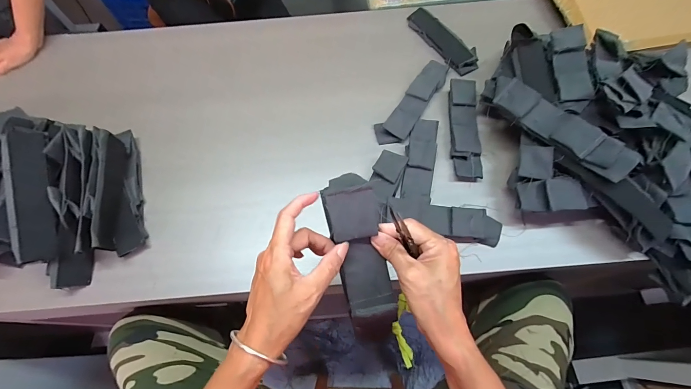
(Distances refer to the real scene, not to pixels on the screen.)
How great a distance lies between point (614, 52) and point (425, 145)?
314 millimetres

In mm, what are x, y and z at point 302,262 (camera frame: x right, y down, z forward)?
(-48, 76, 342)

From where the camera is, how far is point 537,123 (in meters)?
0.457

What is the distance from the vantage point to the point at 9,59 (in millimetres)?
630

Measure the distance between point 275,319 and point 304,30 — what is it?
608 mm

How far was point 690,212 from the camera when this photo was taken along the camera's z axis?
420 millimetres

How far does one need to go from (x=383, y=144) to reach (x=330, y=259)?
0.308 m

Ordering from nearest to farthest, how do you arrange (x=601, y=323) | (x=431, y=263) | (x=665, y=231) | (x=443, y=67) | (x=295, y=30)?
(x=431, y=263)
(x=665, y=231)
(x=443, y=67)
(x=295, y=30)
(x=601, y=323)

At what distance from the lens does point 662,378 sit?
0.717 m

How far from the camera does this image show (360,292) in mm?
312

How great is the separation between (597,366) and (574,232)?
2.326 ft

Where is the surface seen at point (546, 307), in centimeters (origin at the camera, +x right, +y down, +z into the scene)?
(28.7, 16.1, 43.9)

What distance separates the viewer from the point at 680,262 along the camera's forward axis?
416 millimetres

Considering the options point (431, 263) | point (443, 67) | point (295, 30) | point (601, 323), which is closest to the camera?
point (431, 263)

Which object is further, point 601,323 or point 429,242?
point 601,323

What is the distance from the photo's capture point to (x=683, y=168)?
1.322ft

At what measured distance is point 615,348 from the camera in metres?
1.059

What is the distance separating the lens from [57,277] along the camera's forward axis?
433mm

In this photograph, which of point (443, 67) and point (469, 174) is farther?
point (443, 67)

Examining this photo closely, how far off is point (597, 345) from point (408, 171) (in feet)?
3.927

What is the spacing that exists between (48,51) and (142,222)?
49.6 centimetres

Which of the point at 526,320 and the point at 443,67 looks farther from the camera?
the point at 443,67

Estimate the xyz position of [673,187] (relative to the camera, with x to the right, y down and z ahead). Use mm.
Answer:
(435, -9, 407)
